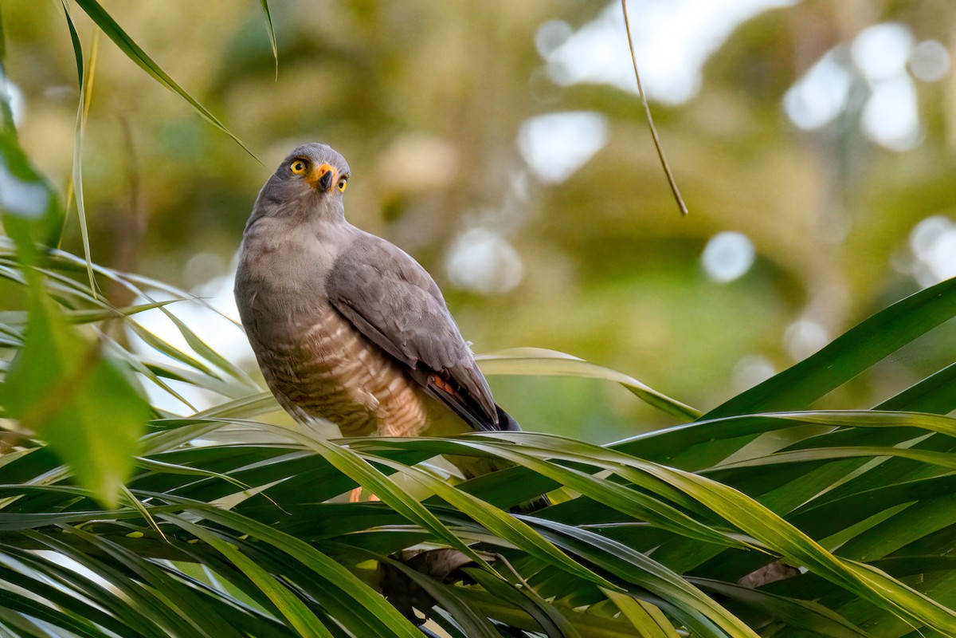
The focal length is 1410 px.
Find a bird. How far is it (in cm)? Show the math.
Position in the image: (352, 317)
Edge pixels: (260, 191), (472, 475)
Apparent size = sqrt((472 - 260)^2 + (475 - 191)^2) = 354 px
Physical size ≈ 27.0 cm
Distance from the camera = focal length * physical size / apparent size = 1410 * 27.0 / 354 = 107.5 cm
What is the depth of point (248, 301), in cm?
103.9
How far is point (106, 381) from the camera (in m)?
0.458
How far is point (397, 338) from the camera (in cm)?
107.1
